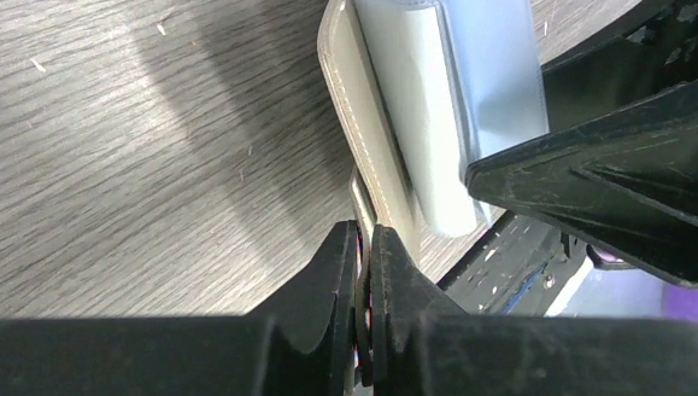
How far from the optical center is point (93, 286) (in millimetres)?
156

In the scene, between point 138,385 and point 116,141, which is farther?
point 116,141

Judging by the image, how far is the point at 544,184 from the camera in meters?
0.17

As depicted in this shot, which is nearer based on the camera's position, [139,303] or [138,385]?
[138,385]

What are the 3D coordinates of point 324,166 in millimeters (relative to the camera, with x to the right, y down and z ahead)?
(-9, -13, 211)

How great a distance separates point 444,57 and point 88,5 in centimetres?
10.0

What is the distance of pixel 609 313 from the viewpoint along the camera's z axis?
534mm

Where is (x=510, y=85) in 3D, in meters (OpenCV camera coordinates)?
(0.056, -0.039, 0.177)

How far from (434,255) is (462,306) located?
53 mm

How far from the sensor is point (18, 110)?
0.13 meters

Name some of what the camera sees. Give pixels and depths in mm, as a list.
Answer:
- pale whitish-grey sheet (414, 110): 166 mm

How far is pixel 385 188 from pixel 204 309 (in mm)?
78

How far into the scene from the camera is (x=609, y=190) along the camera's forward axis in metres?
0.17

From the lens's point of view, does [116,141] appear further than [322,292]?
Yes

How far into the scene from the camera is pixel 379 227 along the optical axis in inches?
5.57

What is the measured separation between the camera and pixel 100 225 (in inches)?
6.03

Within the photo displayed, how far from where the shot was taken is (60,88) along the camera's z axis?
138mm

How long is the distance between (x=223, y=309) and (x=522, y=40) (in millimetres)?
142
